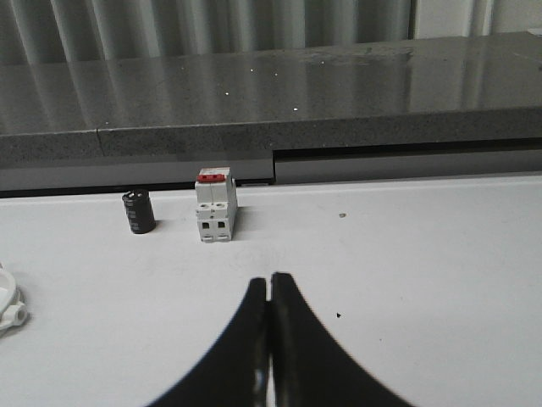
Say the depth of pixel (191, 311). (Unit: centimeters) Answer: Roughly 38.0 cm from the viewpoint.
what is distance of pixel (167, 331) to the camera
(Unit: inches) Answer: Roughly 14.2 in from the viewpoint.
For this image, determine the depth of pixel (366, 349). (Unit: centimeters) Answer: Estimated at 32.7 cm.
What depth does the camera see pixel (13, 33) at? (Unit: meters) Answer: It's roughly 1.040 m from the lens.
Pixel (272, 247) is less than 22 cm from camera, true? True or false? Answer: false
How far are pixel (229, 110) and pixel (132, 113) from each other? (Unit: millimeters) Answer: Approximately 146 mm.
